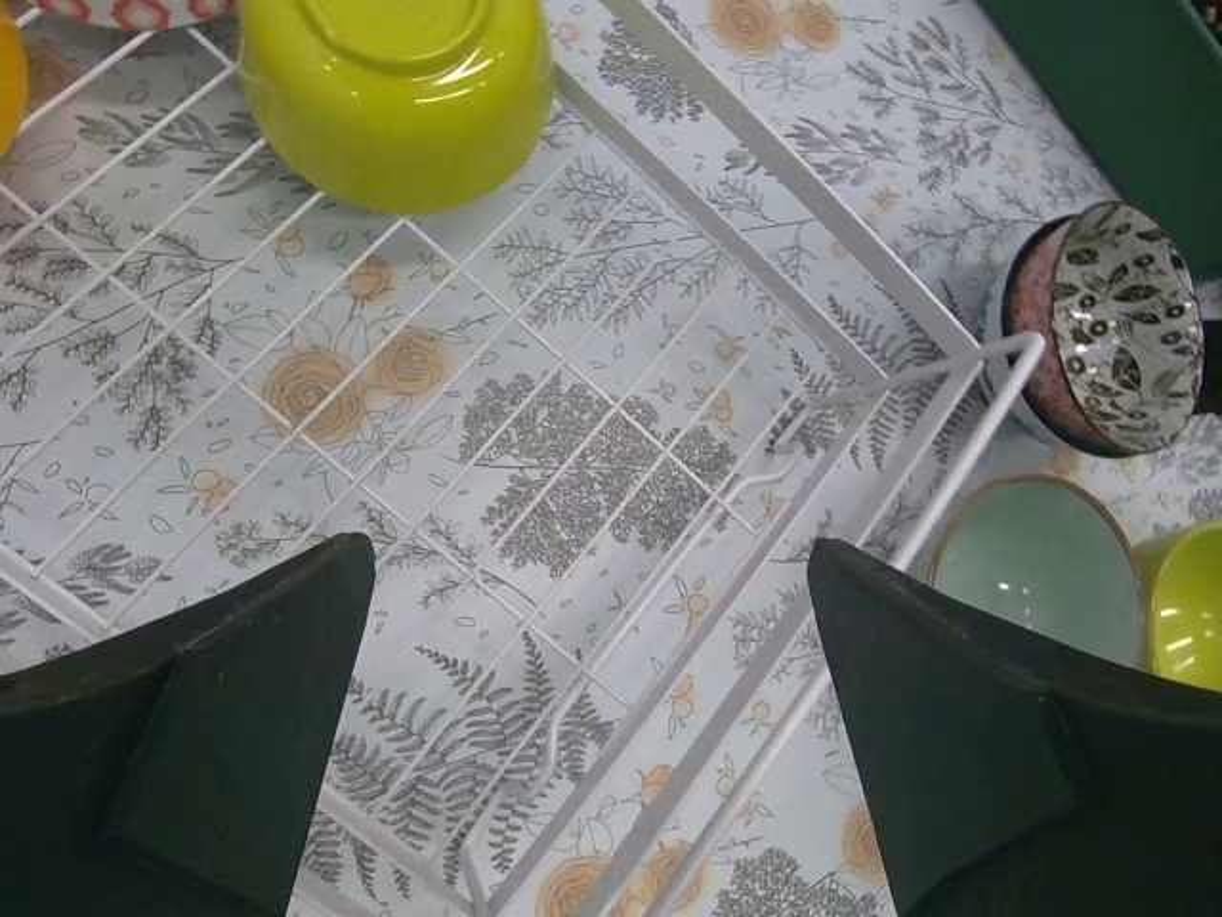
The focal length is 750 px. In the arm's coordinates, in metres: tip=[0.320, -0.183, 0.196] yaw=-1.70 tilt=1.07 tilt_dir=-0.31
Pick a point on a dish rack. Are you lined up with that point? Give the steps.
Dish rack: pixel (816, 405)
Spot straight below the gripper: (462, 574)
Error right in the picture ≈ 0.164 m
Error up in the picture ≈ 0.081 m
Picture right, in the arm's axes = (cos(yaw), sin(yaw)) = (cos(-1.70), sin(-1.70)) = (-0.129, -0.992)
Picture up, in the arm's axes = (-sin(yaw), cos(yaw)) = (0.992, -0.129)
Move = error right × picture right + error up × picture up = 0.164 × (-0.129, -0.992) + 0.081 × (0.992, -0.129) = (0.059, -0.173) m
Target = tip + move = (0.320, -0.183) + (0.059, -0.173) = (0.379, -0.356) m
Length of the move = √(0.059² + (-0.173)²) = 0.183 m
Lined up (within 0.02 m)? 0.183 ≥ 0.02, so no
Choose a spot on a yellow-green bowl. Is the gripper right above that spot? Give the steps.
Yellow-green bowl: pixel (405, 106)
Spot straight below the gripper: (462, 574)
Error right in the picture ≈ -0.037 m
Error up in the picture ≈ 0.141 m
Picture right, in the arm's axes = (cos(yaw), sin(yaw)) = (cos(-1.70), sin(-1.70)) = (-0.129, -0.992)
Picture up, in the arm's axes = (-sin(yaw), cos(yaw)) = (0.992, -0.129)
Move = error right × picture right + error up × picture up = -0.037 × (-0.129, -0.992) + 0.141 × (0.992, -0.129) = (0.145, 0.019) m
Target = tip + move = (0.320, -0.183) + (0.145, 0.019) = (0.465, -0.164) m
Length of the move = √(0.145² + 0.019²) = 0.146 m
Lined up (within 0.02 m)? 0.146 ≥ 0.02, so no
